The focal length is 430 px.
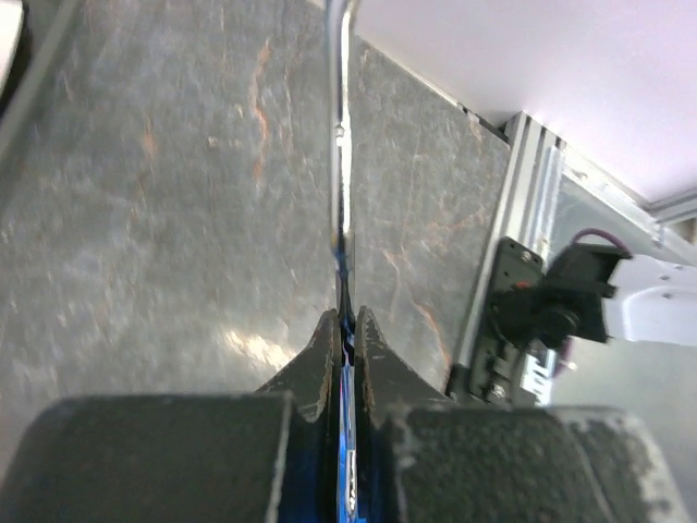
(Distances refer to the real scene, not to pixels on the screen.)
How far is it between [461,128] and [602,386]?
0.380 meters

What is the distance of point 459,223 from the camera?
51.4cm

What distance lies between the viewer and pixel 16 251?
32.5cm

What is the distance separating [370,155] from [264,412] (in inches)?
18.60

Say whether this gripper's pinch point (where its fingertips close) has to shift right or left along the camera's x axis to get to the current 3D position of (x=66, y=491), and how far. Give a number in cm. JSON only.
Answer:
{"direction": "left", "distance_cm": 1.9}

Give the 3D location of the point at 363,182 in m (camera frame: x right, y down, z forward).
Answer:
(0.009, -0.089, 0.472)

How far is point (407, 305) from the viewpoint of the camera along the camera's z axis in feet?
1.499

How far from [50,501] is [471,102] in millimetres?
655

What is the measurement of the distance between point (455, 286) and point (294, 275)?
190 mm

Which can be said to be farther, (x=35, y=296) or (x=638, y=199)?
(x=638, y=199)

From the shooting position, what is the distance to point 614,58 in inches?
19.85

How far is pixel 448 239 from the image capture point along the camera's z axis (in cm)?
50.1

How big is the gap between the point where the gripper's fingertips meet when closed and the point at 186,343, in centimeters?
25.7

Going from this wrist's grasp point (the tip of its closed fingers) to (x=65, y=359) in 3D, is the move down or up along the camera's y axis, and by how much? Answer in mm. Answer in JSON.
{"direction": "down", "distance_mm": 54}

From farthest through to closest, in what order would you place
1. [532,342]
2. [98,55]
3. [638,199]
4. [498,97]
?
[638,199] > [498,97] > [532,342] > [98,55]

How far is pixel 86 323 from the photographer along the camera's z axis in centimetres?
33.2

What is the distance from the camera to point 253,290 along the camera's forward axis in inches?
15.46

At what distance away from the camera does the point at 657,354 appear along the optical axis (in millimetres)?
601

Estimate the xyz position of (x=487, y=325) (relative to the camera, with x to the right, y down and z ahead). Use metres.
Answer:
(0.150, 0.070, 0.481)

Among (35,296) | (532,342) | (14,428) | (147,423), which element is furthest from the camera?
(532,342)

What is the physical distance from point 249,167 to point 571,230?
1.455ft

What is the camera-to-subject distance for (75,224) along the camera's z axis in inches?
13.60

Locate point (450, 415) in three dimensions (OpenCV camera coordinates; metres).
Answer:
(0.008, 0.012, 0.033)

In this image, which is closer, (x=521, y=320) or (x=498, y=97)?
(x=521, y=320)

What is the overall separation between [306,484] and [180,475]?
0.085ft

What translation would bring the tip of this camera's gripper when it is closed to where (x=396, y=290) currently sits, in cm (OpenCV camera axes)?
(4.7, 1.1, 30.6)

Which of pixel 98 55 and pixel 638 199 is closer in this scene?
pixel 98 55
